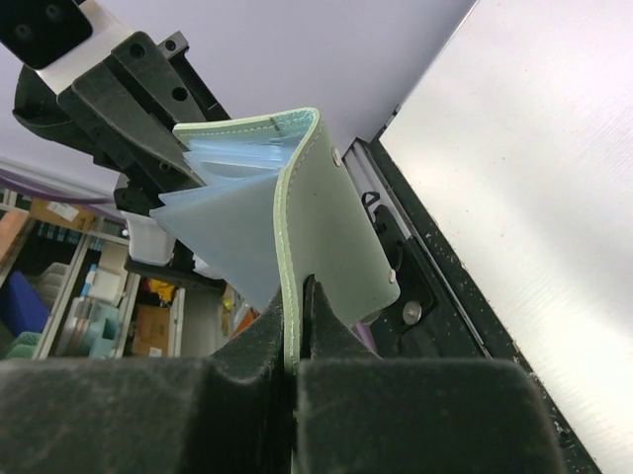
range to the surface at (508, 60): 18in.
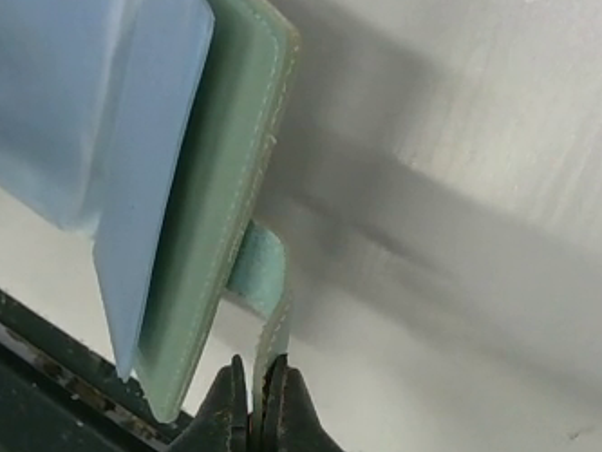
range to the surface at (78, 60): 8in.
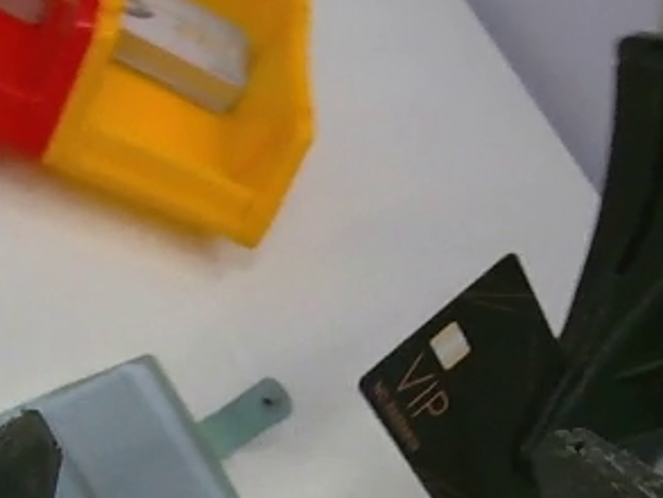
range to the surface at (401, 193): 25in.
